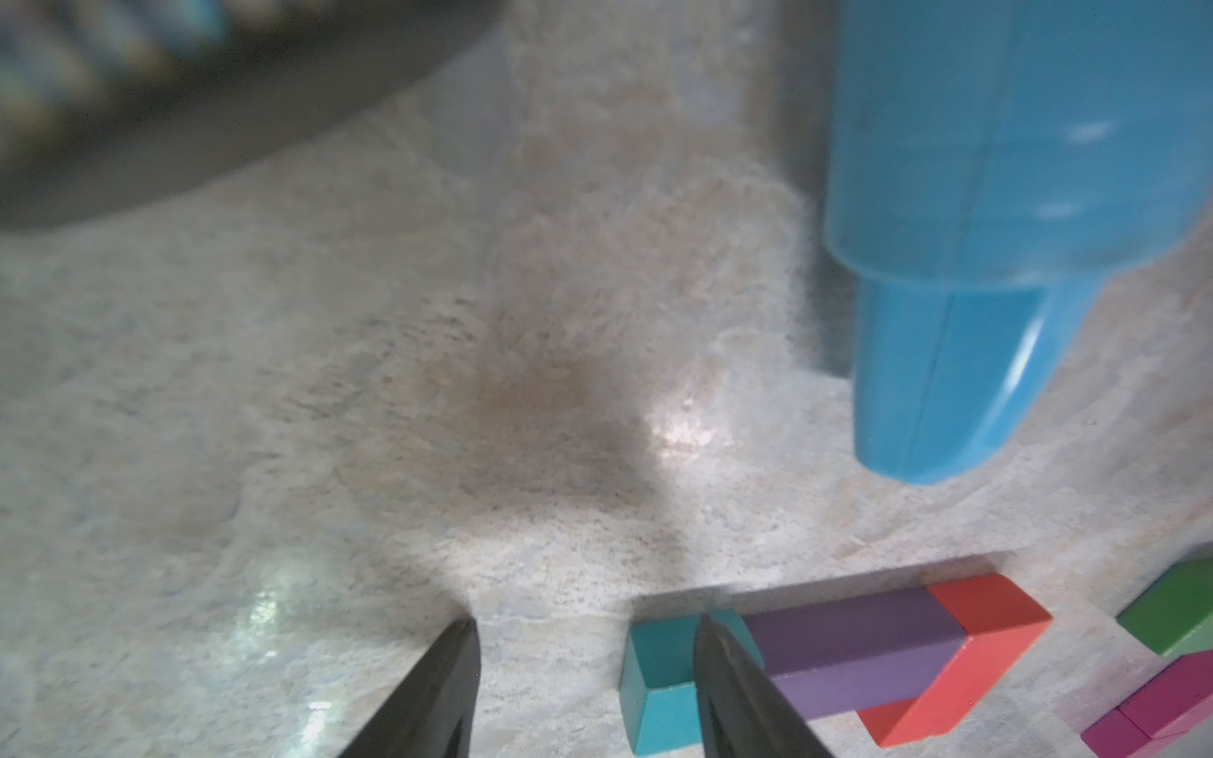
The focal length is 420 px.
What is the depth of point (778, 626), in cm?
10.9
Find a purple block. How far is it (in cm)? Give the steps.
Position in the image: (853, 654)
Edge pixels: (850, 598), (869, 707)
Apparent size = √((869 - 850)² + (707 - 598)²) = 111 px
Real size ≈ 3.0 cm
Distance = focal length × real size / apparent size = 420 × 3.0 / 111 = 11.4 cm
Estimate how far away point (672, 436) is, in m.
0.077
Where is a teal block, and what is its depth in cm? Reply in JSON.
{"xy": [659, 706], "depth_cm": 9.7}
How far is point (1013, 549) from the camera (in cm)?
12.1
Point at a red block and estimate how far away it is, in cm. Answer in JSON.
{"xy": [1004, 619], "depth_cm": 11.5}
